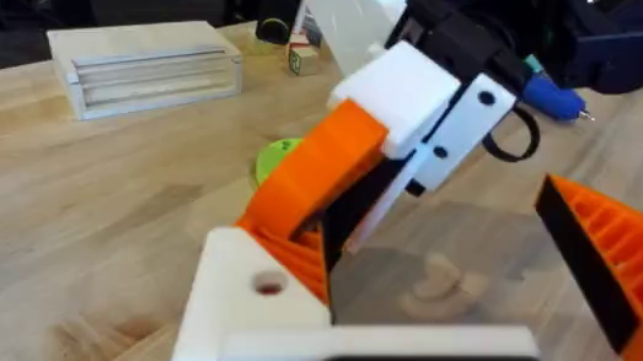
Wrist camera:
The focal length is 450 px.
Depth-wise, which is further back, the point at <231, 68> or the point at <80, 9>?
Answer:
The point at <80, 9>.
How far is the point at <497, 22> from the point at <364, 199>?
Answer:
Approximately 5.8 inches.
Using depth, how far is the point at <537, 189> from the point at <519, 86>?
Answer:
Approximately 14.0 inches.
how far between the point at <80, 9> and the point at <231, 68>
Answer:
Approximately 44.7 inches.
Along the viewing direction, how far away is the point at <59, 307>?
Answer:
Approximately 12.0 inches.
